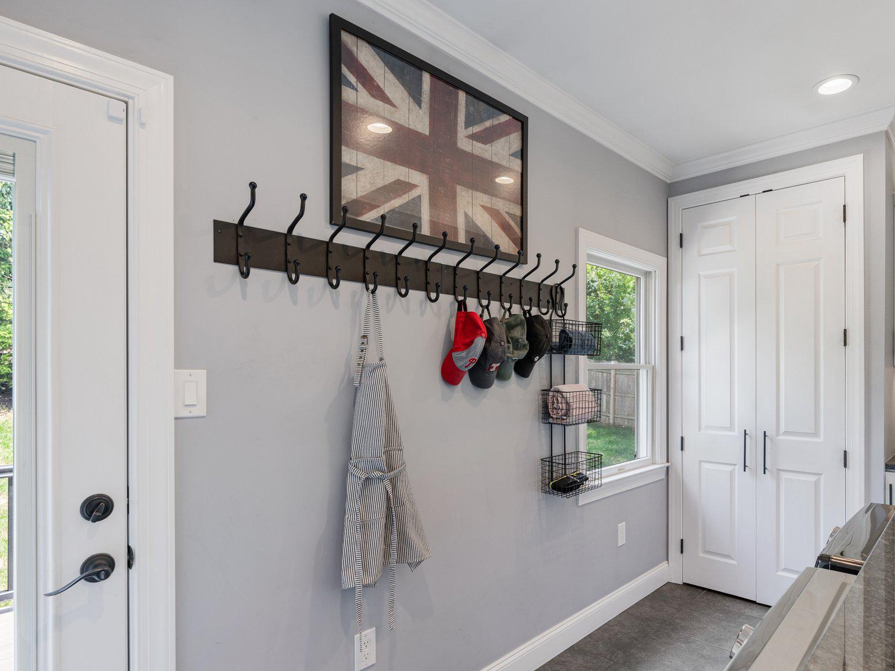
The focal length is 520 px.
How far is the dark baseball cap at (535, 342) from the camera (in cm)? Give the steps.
Opposite edges: (541, 314), (526, 378)
Physical size ~ 28.2 cm
Apparent size = sqrt((541 - 526)**2 + (378 - 314)**2) = 66 px
Distance from the camera = focal length * physical size / apparent size = 520 * 28.2 / 66 = 222.2 cm
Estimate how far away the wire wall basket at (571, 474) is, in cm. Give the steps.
Opposite edges: (541, 474), (601, 474)
Physical size ~ 28.9 cm
Apparent size = 601 - 541 = 60 px
Distance from the camera = focal length * physical size / apparent size = 520 * 28.9 / 60 = 250.5 cm
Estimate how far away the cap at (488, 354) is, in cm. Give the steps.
Opposite edges: (498, 318), (478, 388)
Physical size ~ 29.2 cm
Apparent size = sqrt((498 - 478)**2 + (388 - 318)**2) = 73 px
Distance from the camera = focal length * physical size / apparent size = 520 * 29.2 / 73 = 208.0 cm
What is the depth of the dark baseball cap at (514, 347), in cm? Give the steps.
Opposite edges: (516, 313), (508, 380)
Physical size ~ 28.2 cm
Apparent size = sqrt((516 - 508)**2 + (380 - 313)**2) = 67 px
Distance from the camera = focal length * physical size / apparent size = 520 * 28.2 / 67 = 218.9 cm
